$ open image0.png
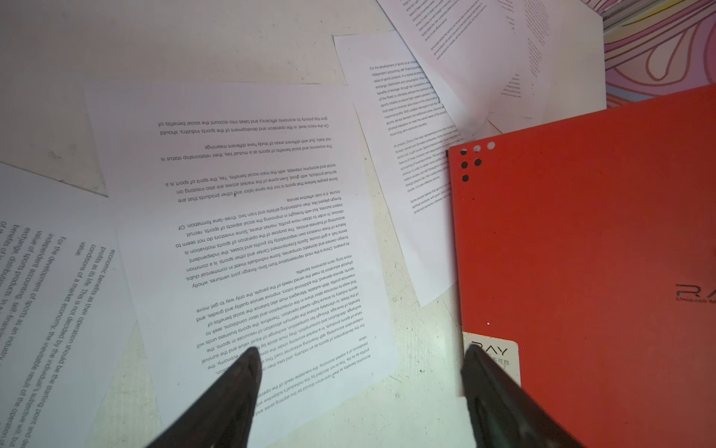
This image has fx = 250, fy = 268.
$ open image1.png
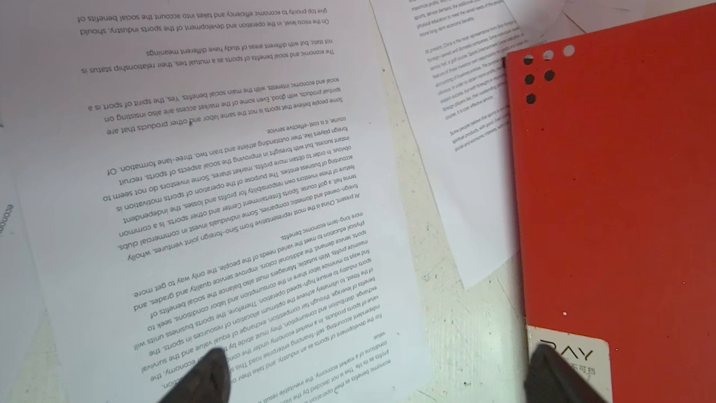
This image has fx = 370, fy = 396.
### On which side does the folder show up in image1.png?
Right

